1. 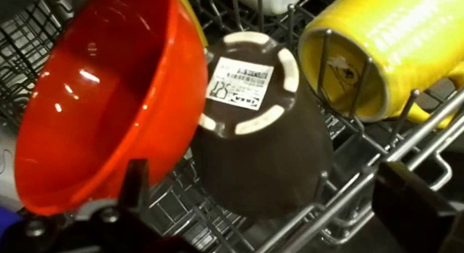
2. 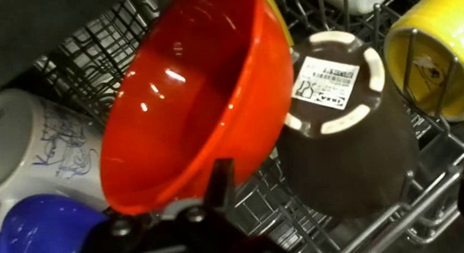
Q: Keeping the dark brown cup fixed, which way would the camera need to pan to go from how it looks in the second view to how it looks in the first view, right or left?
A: Right
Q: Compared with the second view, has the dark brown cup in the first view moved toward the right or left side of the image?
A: Left
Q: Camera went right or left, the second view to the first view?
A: Right
